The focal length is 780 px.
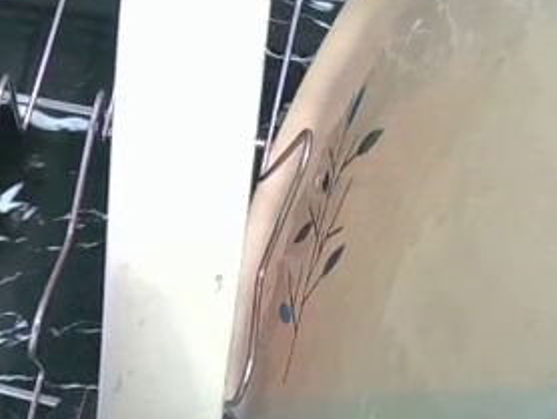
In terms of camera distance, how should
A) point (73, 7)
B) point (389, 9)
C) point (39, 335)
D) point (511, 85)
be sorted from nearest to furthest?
point (511, 85)
point (389, 9)
point (39, 335)
point (73, 7)

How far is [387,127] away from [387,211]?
0.023 meters

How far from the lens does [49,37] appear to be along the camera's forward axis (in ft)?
1.085

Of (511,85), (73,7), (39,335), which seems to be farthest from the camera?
(73,7)

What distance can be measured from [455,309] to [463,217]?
2.0 cm

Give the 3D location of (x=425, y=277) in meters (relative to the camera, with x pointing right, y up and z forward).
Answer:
(0.030, -0.014, 0.166)

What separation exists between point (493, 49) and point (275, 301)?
0.092m

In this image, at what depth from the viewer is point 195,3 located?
0.087m

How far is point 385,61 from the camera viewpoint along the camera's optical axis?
20.7 cm

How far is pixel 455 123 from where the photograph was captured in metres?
0.174

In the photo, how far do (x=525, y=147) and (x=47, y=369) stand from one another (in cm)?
20.7

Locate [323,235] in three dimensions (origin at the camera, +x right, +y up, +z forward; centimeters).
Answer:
(1.1, -0.7, 21.2)

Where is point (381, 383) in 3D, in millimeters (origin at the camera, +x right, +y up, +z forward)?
(22, -37, 166)

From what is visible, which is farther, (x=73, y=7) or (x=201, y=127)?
(x=73, y=7)

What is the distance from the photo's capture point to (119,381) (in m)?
0.092

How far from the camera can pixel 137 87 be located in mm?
88

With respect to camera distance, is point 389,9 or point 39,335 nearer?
point 389,9

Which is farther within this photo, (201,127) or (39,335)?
(39,335)

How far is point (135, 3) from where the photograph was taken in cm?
8.8

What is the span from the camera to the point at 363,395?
0.560 ft

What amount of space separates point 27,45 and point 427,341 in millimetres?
239

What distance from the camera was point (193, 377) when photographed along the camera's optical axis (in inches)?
3.65

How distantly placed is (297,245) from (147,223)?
0.137 m
